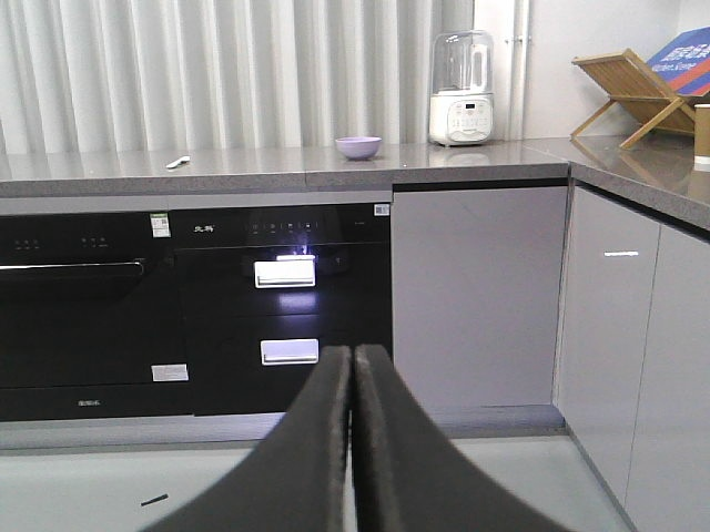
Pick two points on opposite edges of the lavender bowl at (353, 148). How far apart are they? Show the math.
Physical size ≈ 11.7 cm
Opposite edges: (337, 148), (378, 148)
Apparent size = 378 − 337 = 41 px
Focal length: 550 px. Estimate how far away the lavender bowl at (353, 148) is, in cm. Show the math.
Distance from the camera = focal length × physical size ÷ apparent size = 550 × 11.7 ÷ 41 = 157.0 cm
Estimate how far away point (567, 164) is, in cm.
142.0
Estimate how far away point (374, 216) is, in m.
1.47
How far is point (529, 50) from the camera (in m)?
1.93
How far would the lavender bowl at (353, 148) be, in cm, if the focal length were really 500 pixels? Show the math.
Distance from the camera = focal length × physical size ÷ apparent size = 500 × 11.7 ÷ 41 = 142.7 cm
